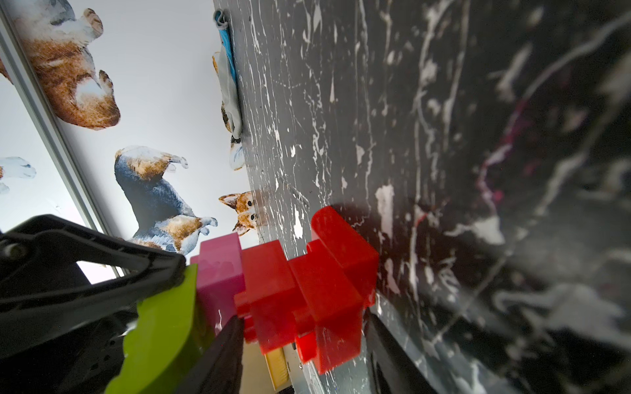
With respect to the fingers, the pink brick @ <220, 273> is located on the left.
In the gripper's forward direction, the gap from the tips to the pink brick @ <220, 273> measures 1.1 cm.
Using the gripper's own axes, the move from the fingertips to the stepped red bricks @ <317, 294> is 0.4 cm to the right, 1.9 cm up and 0.1 cm back.
